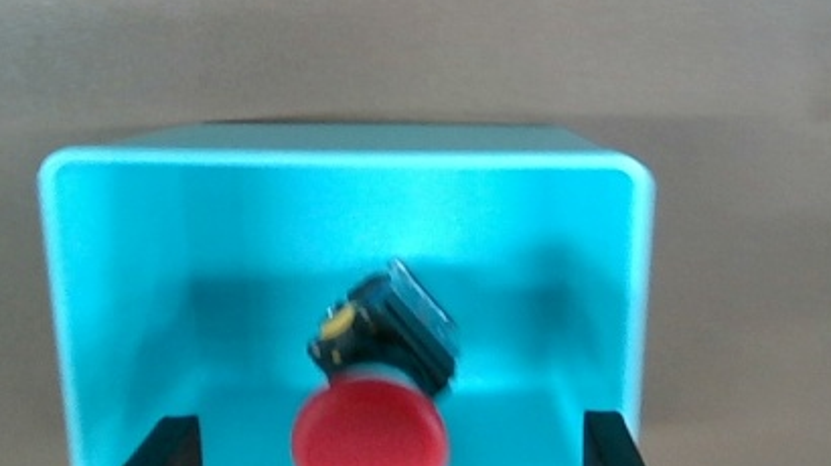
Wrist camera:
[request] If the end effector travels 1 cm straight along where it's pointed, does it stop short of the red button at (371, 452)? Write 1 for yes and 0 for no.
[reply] 1
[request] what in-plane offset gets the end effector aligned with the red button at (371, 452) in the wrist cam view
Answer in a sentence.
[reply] Jog 0.7 cm to the left and 1.3 cm down.
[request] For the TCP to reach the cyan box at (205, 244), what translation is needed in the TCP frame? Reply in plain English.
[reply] Approximately 6.9 cm to the left, 2.1 cm up and 9.8 cm forward.
